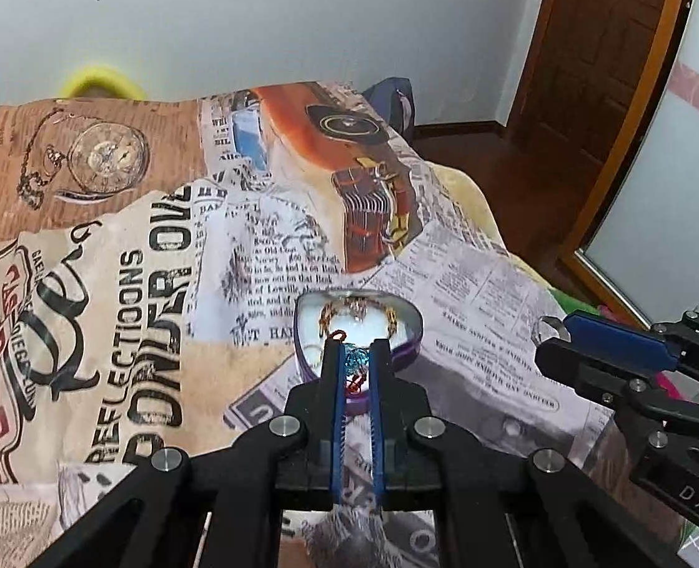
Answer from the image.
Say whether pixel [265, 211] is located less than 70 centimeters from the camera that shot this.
yes
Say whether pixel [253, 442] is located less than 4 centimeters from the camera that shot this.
no
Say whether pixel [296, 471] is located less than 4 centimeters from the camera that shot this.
no
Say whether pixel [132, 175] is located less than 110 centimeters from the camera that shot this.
yes
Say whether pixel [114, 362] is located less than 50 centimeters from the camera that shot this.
yes
